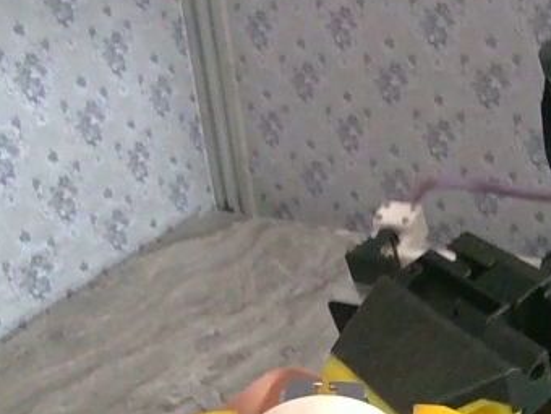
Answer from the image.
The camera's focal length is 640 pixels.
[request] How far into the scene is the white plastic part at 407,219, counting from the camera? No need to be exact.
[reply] The white plastic part at 407,219 has a depth from the camera of 292mm.
